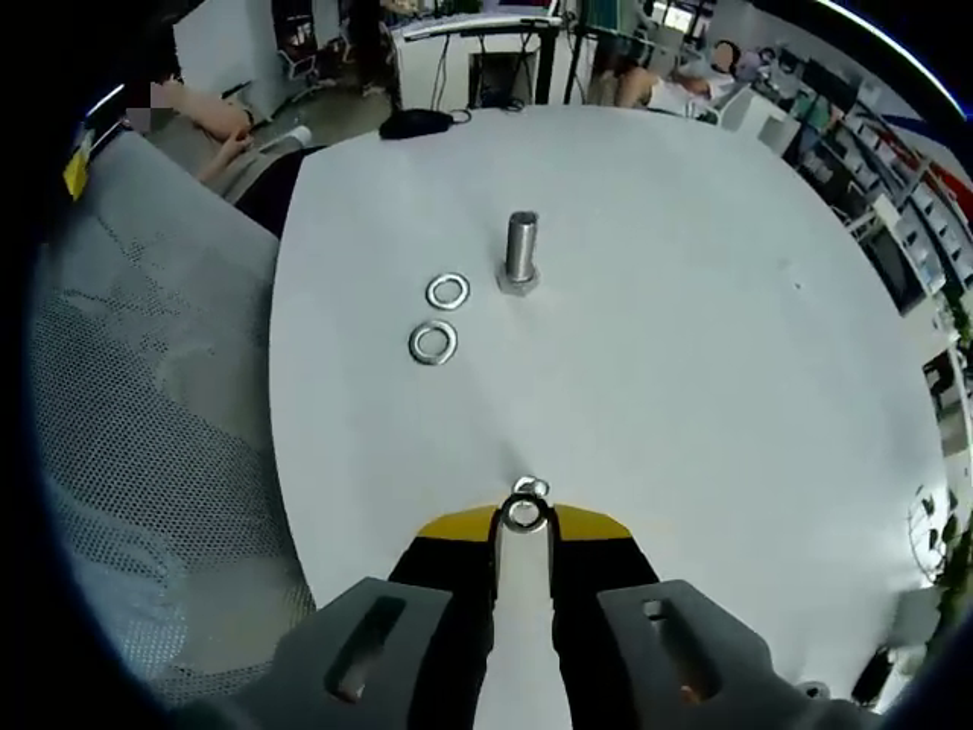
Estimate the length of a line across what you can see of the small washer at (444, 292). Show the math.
Real size: about 3.5 cm
Endpoints: (426, 292), (469, 292)
Size in pixels = 469 - 426 = 43 px
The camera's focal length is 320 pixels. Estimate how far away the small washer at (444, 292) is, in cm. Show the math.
Depth = focal length * real size / size in pixels = 320 * 3.5 / 43 = 26.0 cm
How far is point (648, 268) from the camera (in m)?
0.276
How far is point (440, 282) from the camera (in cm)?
25.5
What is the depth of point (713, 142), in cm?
47.1
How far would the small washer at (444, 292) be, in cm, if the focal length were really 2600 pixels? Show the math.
Depth = focal length * real size / size in pixels = 2600 * 3.5 / 43 = 211.6 cm
